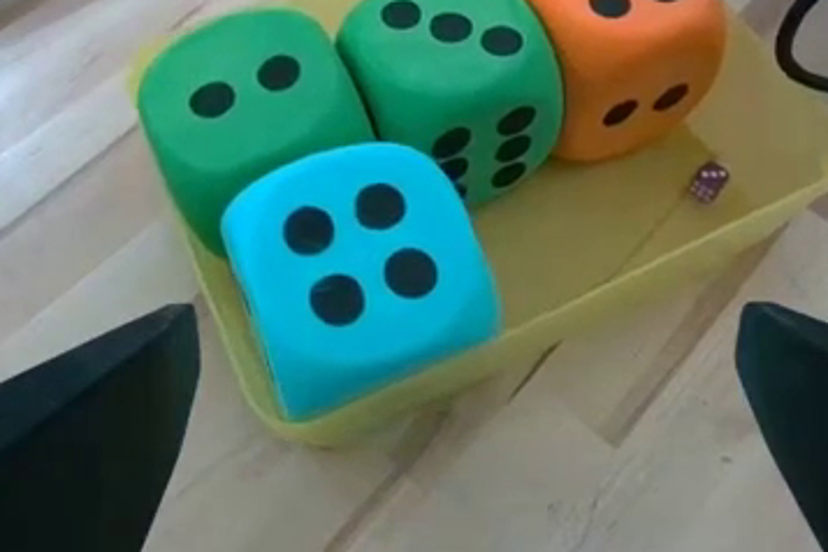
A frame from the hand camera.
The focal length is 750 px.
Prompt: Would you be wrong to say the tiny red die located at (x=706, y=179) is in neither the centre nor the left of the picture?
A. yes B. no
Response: B. no

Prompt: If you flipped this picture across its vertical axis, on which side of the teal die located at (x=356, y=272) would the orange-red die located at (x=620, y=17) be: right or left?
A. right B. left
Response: B. left

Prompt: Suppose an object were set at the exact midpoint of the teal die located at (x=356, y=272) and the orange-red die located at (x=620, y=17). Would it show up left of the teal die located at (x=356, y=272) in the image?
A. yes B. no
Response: B. no

